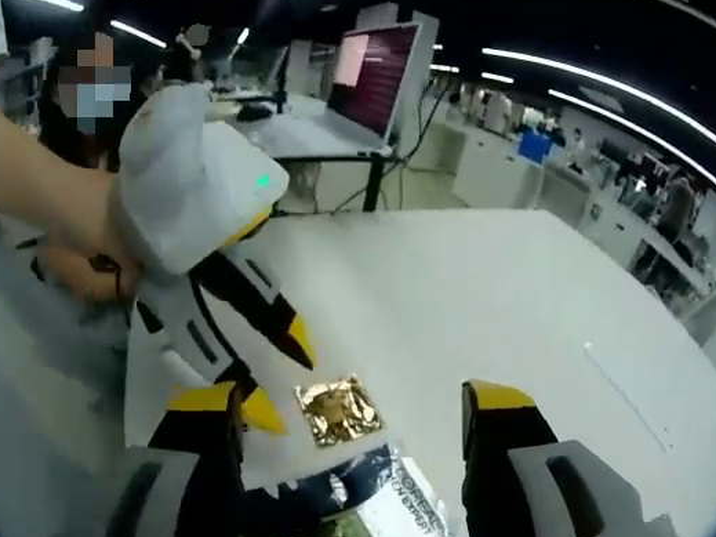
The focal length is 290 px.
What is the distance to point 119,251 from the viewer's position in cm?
11.9

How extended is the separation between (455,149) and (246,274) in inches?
131.26

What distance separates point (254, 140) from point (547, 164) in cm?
188.6

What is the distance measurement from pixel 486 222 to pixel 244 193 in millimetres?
669

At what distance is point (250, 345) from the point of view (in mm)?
283

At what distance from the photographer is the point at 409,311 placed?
0.370 meters

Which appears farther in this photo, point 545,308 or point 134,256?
point 545,308

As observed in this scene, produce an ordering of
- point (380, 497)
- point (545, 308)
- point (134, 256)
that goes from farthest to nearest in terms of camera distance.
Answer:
1. point (545, 308)
2. point (380, 497)
3. point (134, 256)

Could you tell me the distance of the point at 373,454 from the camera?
0.210 m

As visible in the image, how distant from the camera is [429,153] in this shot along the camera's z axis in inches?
124.23

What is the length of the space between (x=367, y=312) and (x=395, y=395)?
117 millimetres

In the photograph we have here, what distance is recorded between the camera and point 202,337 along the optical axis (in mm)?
143

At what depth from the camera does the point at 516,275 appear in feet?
1.615

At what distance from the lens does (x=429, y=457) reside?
0.703ft

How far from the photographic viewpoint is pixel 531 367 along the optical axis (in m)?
0.313

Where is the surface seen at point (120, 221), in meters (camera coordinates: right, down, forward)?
(-0.116, -0.022, 0.108)

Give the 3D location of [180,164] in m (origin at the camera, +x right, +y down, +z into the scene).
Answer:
(-0.067, -0.039, 0.091)

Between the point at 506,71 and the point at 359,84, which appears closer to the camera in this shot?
the point at 359,84

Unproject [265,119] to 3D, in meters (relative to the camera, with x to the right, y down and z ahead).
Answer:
(-0.223, -0.360, 0.619)

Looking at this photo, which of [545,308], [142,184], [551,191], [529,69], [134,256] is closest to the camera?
[142,184]

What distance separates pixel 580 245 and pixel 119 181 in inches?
39.73

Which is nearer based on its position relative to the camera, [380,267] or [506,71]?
[380,267]
